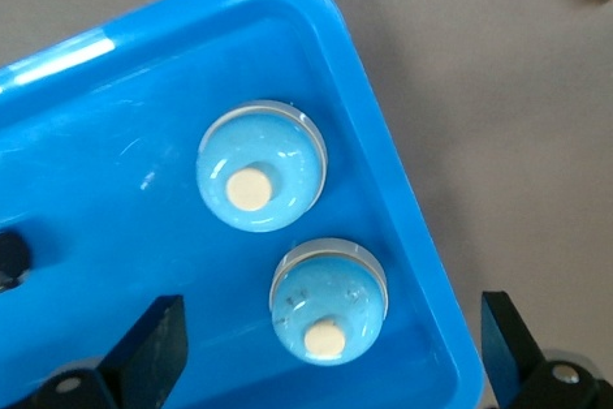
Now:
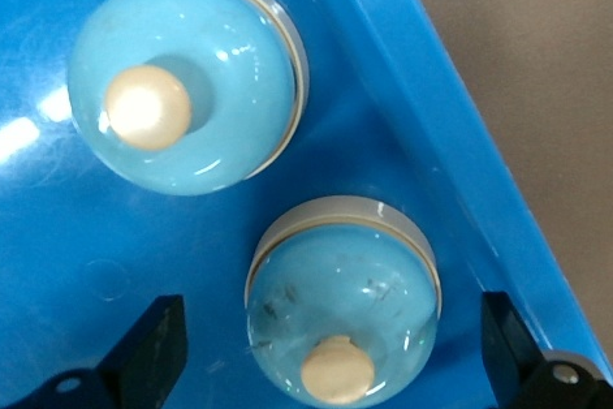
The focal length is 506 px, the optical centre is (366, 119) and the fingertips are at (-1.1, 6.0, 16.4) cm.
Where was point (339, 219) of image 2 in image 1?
[333, 253]
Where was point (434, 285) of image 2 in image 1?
[384, 298]
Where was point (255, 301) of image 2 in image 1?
[281, 295]
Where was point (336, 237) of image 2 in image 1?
[331, 264]
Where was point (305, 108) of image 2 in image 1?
[323, 186]
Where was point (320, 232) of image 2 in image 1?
[322, 260]
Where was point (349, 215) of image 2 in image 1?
[339, 251]
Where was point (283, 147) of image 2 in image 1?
[308, 208]
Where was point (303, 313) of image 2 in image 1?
[309, 305]
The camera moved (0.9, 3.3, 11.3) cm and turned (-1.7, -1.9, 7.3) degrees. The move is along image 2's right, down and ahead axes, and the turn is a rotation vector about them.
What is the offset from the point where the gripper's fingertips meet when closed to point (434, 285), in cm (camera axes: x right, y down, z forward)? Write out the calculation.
Same point in image 1: (384, 298)
Lens distortion: small
Corrected for the turn = (384, 298) rotated by (1.7, 1.9, -7.3) degrees = (422, 277)
Parallax in x = 422 − 434 = -12 px
Pixels from centre = 422 − 366 = 56 px
Depth = (focal length × move right − pixels from centre × move ahead) / parallax = (506 × 0.9 − 56 × 11.3) / (-12) = (455.4 − 632.8) / (-12) = -177.4 / (-12) = 14.8 cm
Right of the camera = (x − centre x) × depth / focal length = (434 − 366) × 14.8 / 506 = 2.0 cm
Down from the camera = (y − centre y) × depth / focal length = (285 − 119) × 14.8 / 506 = 4.9 cm
From the fingertips = (right, down, depth) − fingertips = (2.0, 4.9, 14.8) − (-1.1, 6.0, 16.4) = (3.1, -1.1, -1.6) cm
Between the fingers? maybe
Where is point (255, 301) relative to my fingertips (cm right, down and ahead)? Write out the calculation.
Same point in image 1: (281, 295)
Lens distortion: small
Corrected for the turn = (281, 295) rotated by (1.7, 1.9, -7.3) degrees = (321, 286)
Parallax in x = 321 − 255 = 66 px
Pixels from centre = 321 − 366 = -45 px
Depth = (focal length × move right − pixels from centre × move ahead) / parallax = (506 × 0.9 − (-45) × 11.3) / 66 = (455.4 − (-508.5)) / 66 = 963.9 / 66 = 14.6 cm
Right of the camera = (x − centre x) × depth / focal length = (255 − 366) × 14.6 / 506 = -3.2 cm
Down from the camera = (y − centre y) × depth / focal length = (301 − 119) × 14.6 / 506 = 5.3 cm
From the fingertips = (right, down, depth) − fingertips = (-3.2, 5.3, 14.6) − (-1.1, 6.0, 16.4) = (-2.1, -0.7, -1.8) cm
Between the fingers? maybe
